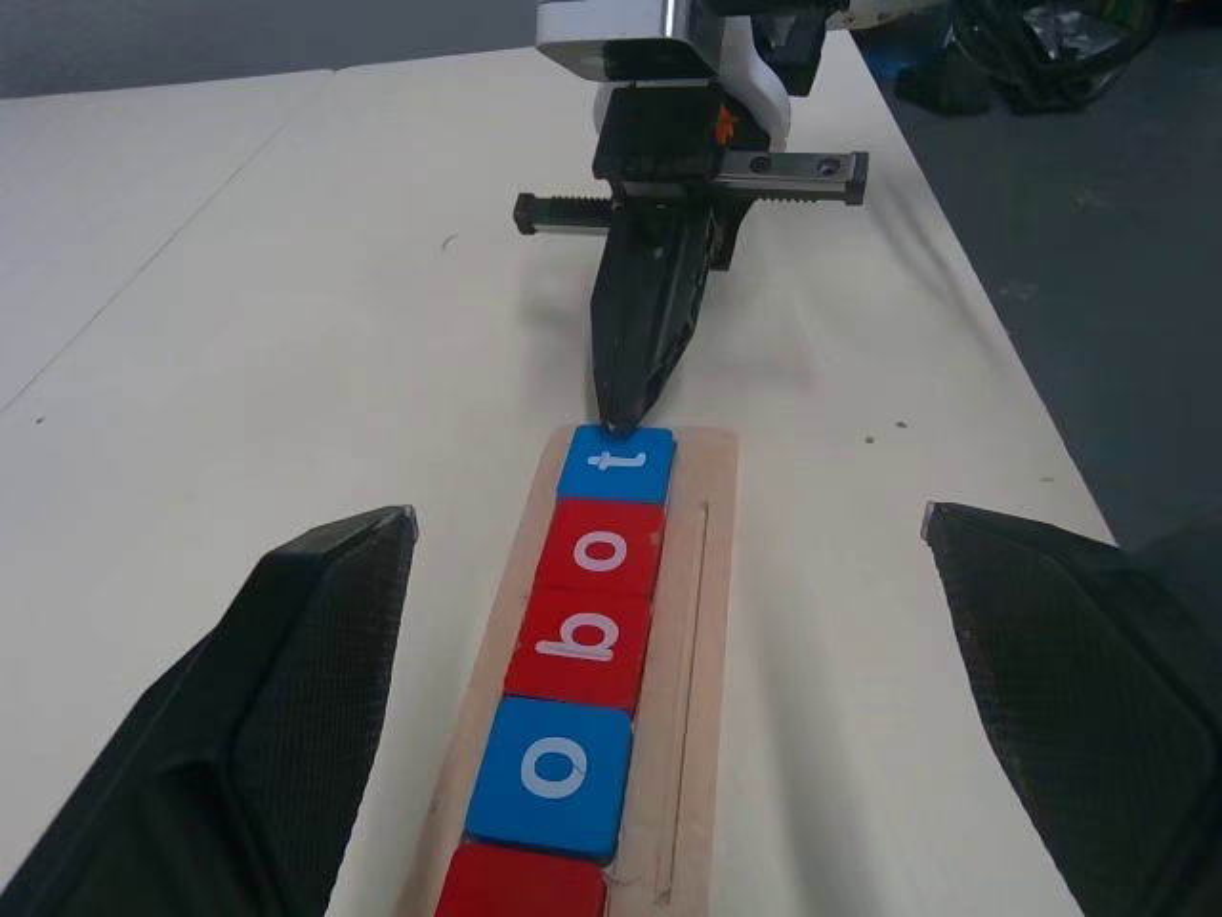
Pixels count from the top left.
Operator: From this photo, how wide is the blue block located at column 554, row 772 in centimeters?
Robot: 3.1
